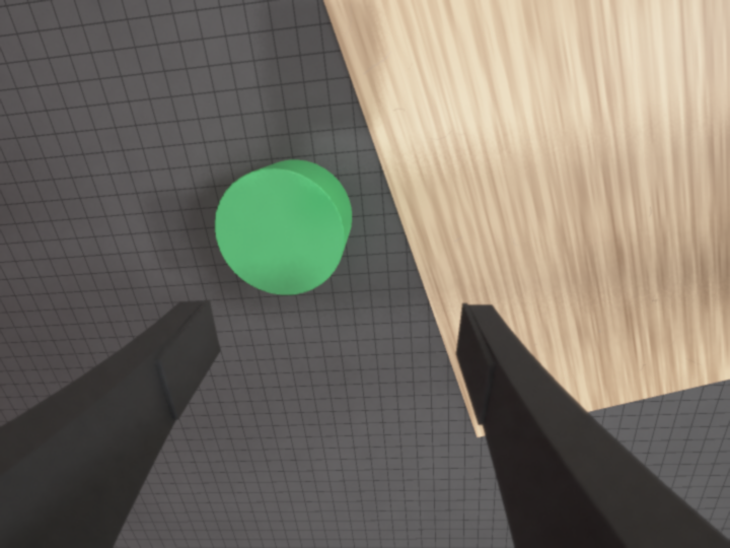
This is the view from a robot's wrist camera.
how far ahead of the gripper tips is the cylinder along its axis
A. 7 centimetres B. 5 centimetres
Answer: A
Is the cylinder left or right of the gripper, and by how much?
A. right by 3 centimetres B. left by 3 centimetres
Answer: B
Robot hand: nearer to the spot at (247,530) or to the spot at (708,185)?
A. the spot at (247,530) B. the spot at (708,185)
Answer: B
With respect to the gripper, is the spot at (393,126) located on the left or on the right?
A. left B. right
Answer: B
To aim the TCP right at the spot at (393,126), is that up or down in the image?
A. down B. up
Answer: B
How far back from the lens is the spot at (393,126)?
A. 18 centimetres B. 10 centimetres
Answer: A
